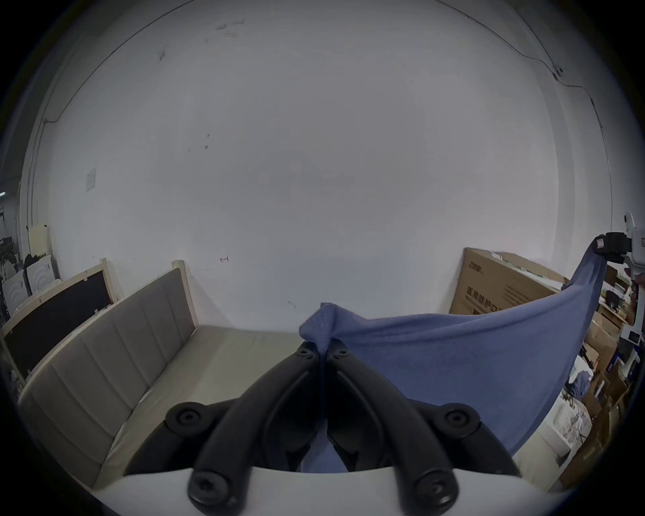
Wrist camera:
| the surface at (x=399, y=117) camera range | 69 centimeters |
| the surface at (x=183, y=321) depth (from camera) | 79 centimeters |
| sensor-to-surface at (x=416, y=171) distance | 77 centimeters |
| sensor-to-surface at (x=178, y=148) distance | 68 centimeters |
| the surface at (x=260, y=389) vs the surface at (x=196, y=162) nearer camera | the surface at (x=260, y=389) |
